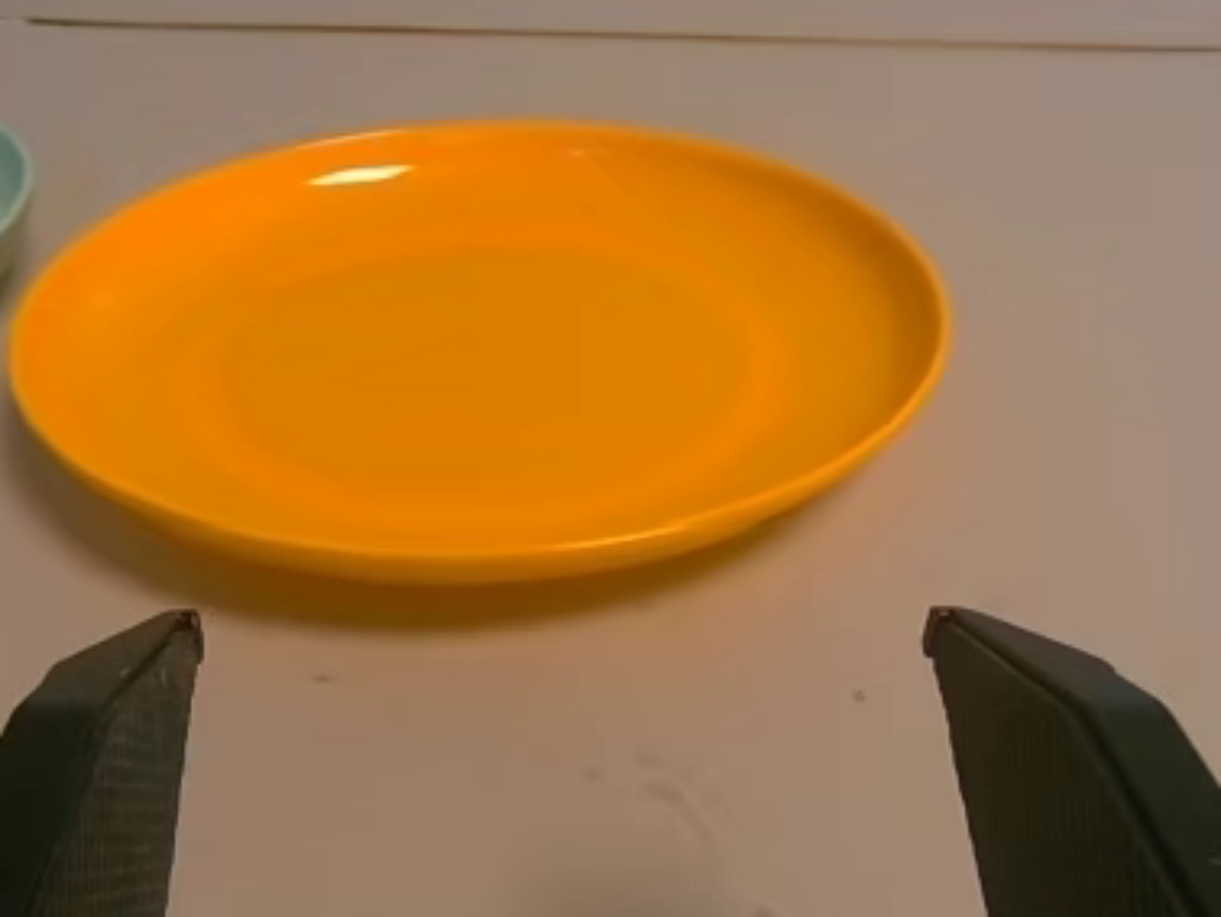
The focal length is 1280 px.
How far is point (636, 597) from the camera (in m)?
0.226
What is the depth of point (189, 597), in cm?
22.7
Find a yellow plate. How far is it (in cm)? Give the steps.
Pixel: (464, 351)
Edges: (11, 353), (944, 353)
Apparent size = 944 - 11 = 933 px
True size: about 18.7 cm
Depth = focal length * true size / apparent size = 1280 * 18.7 / 933 = 25.7 cm
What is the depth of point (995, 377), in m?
0.285
